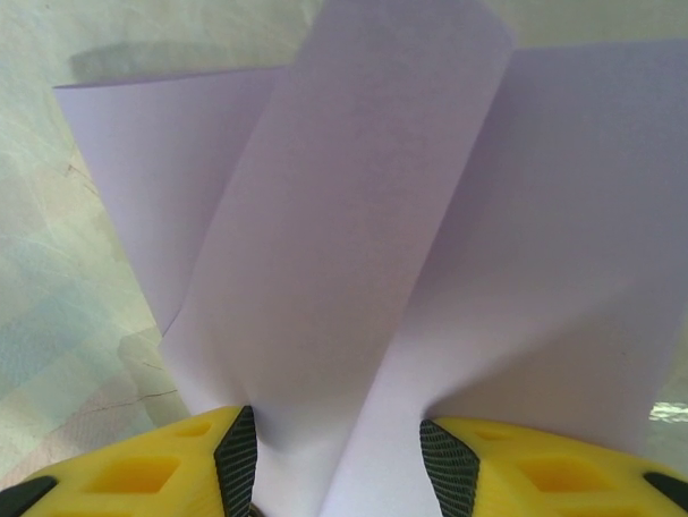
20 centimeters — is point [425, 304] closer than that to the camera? yes
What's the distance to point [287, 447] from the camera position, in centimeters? 10.5 centimeters
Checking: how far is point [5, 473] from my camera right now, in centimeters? 24.9 centimeters
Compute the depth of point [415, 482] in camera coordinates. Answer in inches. 3.9 inches
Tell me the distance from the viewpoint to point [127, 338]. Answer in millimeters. 118 millimeters
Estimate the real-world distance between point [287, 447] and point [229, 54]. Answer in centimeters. 8.5 centimeters
